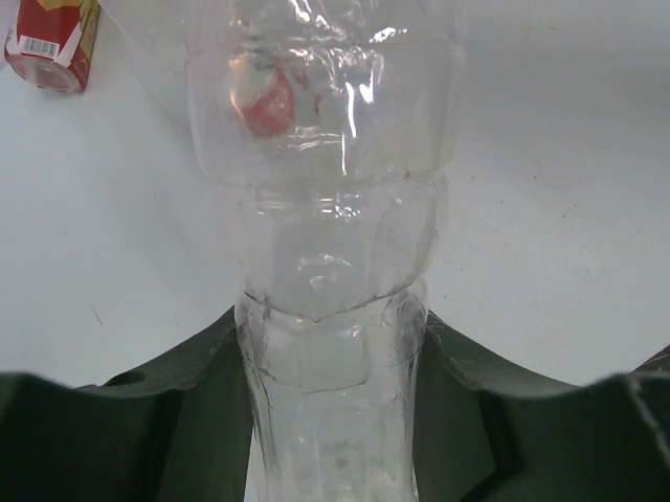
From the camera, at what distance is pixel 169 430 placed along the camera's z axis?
63mm

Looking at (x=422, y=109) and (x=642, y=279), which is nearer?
(x=642, y=279)

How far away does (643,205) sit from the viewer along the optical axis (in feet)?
0.885

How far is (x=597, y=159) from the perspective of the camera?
0.930 feet

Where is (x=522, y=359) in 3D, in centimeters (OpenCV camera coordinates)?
(12.8, 7.3, 28.2)

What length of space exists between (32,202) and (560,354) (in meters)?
0.574

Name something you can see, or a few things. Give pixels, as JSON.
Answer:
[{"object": "clear bottle", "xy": [330, 314]}]

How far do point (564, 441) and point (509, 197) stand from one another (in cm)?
27.9

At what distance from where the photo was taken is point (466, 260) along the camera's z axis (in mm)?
305

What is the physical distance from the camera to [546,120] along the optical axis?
298 millimetres

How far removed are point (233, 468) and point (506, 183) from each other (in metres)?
0.273

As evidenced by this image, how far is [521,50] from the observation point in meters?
0.312

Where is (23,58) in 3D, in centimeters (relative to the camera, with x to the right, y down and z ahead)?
(-33.2, -20.7, 42.7)

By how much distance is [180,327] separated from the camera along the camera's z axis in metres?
0.384

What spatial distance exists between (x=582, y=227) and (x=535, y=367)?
10.2 cm

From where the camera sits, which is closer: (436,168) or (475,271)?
(475,271)

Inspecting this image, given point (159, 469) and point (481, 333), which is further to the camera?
point (481, 333)

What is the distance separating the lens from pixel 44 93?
1.665 feet
